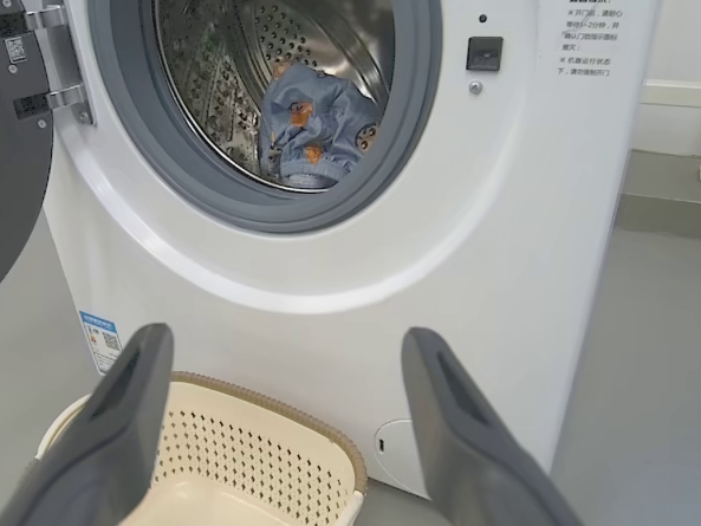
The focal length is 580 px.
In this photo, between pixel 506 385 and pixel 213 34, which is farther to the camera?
pixel 213 34

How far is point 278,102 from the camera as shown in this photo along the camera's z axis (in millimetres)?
602

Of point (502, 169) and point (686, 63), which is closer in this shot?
point (502, 169)

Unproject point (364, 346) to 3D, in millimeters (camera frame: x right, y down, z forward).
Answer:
(11, 77, 530)

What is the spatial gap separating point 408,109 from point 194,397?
0.366m

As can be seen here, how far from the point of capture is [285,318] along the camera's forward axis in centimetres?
55.2

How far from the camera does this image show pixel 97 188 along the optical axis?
577 mm

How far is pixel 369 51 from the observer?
728 mm

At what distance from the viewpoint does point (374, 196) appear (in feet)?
1.564

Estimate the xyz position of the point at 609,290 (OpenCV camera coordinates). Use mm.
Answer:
(381, 41, 919)

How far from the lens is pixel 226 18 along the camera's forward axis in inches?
29.58

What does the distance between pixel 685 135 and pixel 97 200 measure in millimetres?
1030

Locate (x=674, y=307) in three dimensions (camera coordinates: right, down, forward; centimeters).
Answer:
(45.7, 6.4, 89.0)

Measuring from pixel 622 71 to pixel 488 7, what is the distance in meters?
0.088

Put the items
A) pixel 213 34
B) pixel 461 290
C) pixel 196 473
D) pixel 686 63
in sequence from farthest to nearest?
pixel 686 63
pixel 213 34
pixel 196 473
pixel 461 290

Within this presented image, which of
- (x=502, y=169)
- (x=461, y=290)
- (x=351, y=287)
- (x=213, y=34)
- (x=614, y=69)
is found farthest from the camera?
(x=213, y=34)

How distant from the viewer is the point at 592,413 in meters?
0.724

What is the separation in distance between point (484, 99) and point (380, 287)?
0.576 feet

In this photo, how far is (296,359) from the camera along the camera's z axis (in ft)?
1.889

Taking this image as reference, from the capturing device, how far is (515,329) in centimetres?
45.8

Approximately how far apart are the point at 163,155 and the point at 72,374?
16.28 inches

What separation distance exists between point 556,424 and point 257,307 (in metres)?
0.276

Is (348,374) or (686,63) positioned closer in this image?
(348,374)
